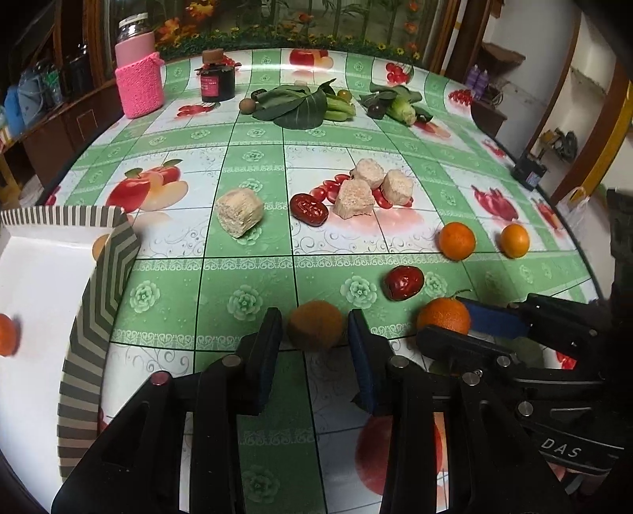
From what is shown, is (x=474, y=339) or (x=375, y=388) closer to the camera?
(x=375, y=388)

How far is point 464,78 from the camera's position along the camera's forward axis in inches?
38.17

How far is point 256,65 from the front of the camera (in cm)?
37.3

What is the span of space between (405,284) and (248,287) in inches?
3.66

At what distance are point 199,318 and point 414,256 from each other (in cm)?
15.0

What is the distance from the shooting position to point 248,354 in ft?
0.275

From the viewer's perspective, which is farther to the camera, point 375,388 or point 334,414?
point 334,414

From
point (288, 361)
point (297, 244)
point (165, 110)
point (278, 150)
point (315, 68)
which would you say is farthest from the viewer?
point (315, 68)

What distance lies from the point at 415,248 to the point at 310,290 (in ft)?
0.294

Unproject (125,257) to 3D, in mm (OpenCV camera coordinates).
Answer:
(-120, -1, 122)

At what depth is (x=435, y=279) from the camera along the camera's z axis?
0.160m

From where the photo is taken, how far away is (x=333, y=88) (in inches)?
15.51

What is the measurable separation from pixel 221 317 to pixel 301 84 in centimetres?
41.5

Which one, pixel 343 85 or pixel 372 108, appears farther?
pixel 343 85

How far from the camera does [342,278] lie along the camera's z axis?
15.2cm

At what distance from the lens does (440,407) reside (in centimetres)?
6.2

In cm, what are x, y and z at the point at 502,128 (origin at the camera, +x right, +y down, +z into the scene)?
(131.2, -90.6, 112.8)

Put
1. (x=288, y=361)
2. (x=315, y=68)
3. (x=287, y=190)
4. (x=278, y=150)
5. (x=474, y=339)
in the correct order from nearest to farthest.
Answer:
1. (x=474, y=339)
2. (x=288, y=361)
3. (x=287, y=190)
4. (x=278, y=150)
5. (x=315, y=68)

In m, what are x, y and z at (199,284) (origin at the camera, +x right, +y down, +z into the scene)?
(-0.069, 0.016, 0.135)

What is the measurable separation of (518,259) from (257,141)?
1.009 feet

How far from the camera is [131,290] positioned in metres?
0.124

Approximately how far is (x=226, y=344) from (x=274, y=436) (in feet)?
0.177

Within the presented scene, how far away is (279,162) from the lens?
0.704 ft
